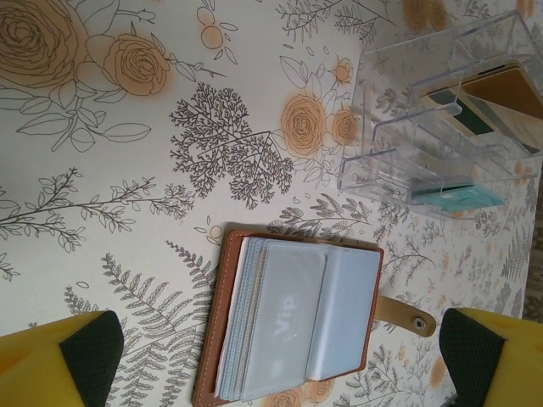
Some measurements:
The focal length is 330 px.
Q: How far are pixel (193,123) and pixel (175,320) from each other, in millimetres?
A: 103 mm
Q: Find the depth of pixel (377,60). I need it in millimetres.
A: 258 mm
Q: Is pixel (175,320) more distant from the camera than 100 mm? Yes or no?
A: yes
Q: Estimate the distance from the camera to pixel (311,213). I need it in millimetres.
A: 229 mm
Q: Could you estimate how far pixel (360,281) is from the camera, in millimetres?
A: 255 mm
